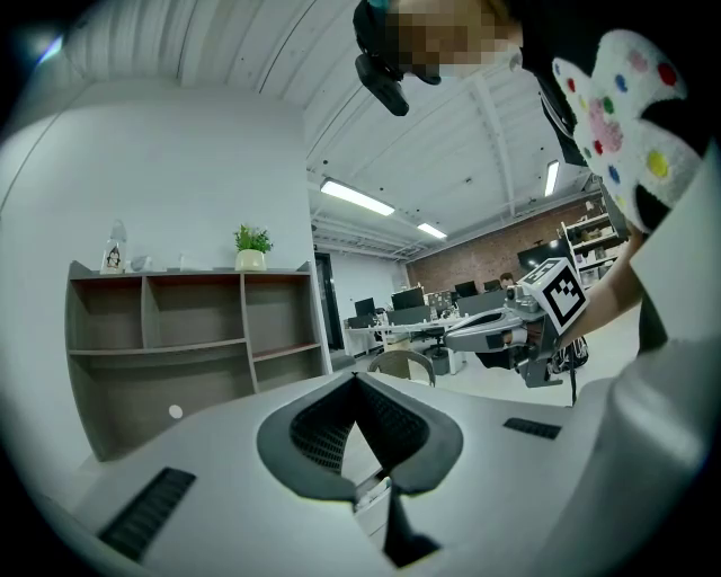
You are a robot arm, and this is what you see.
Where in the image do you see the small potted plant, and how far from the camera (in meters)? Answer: 252,239, 0.5 metres
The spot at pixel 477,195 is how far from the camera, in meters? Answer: 2.9
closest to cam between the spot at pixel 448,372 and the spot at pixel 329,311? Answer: spot at pixel 448,372
